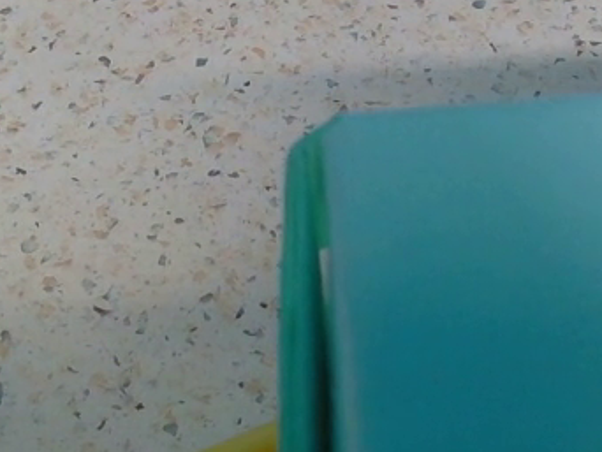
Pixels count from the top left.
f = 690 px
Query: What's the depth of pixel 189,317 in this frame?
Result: about 149 millimeters
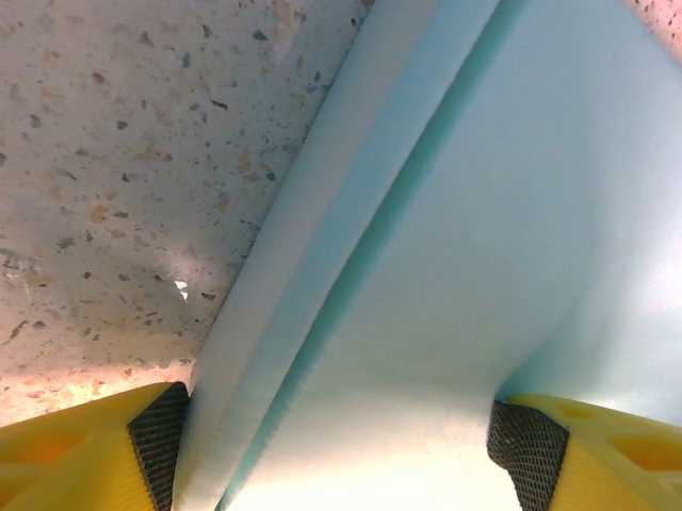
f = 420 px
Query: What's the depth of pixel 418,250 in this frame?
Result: about 82 millimeters
